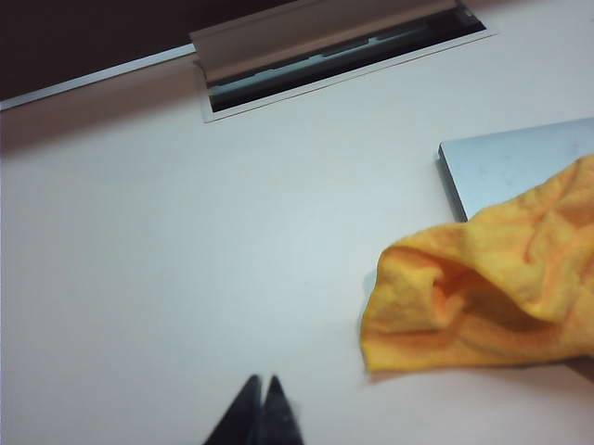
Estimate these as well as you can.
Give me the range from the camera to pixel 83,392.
37.0 cm
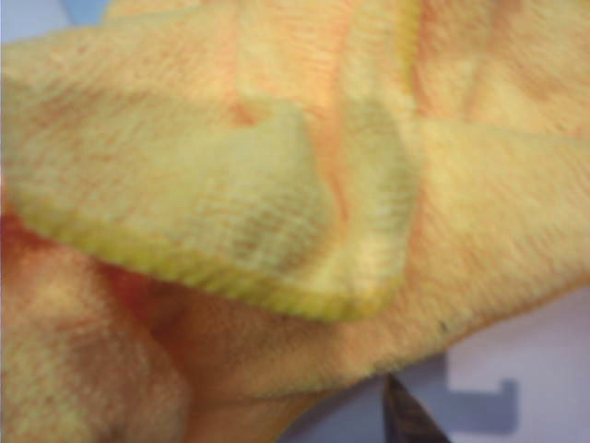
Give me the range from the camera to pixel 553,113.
13.3 cm
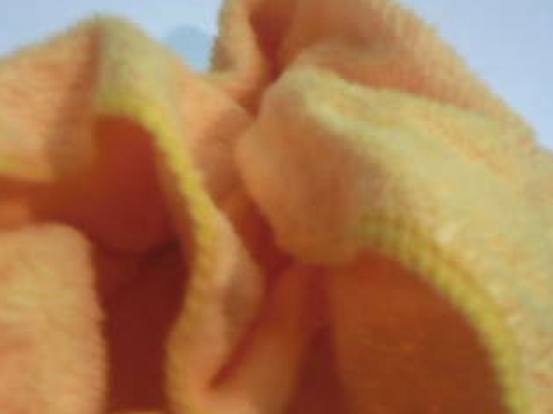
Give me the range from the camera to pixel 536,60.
26.1 cm
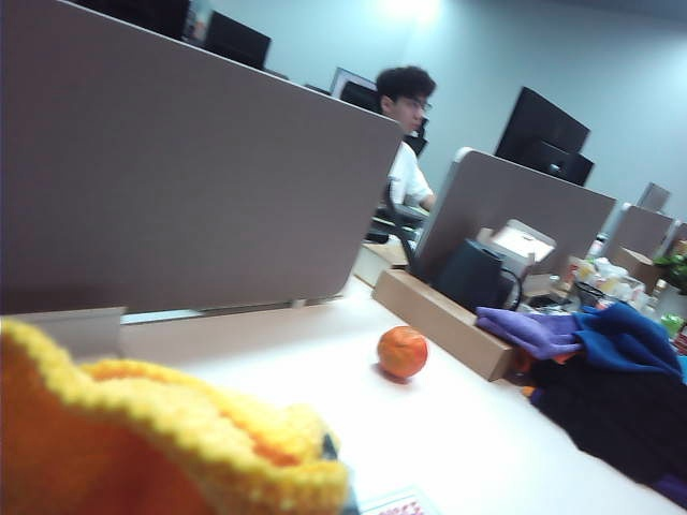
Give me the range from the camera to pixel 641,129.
421.1 cm
